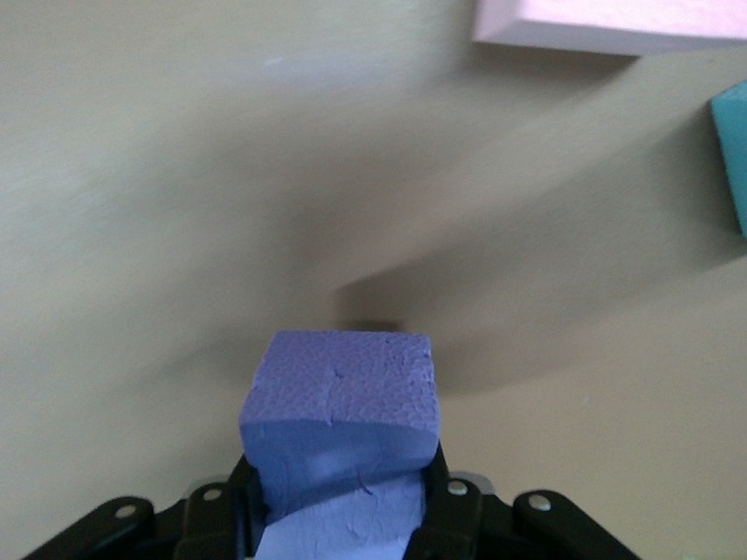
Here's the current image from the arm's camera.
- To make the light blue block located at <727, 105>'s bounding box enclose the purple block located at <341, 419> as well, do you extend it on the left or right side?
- left
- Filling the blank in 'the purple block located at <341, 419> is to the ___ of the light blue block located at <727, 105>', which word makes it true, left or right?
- left
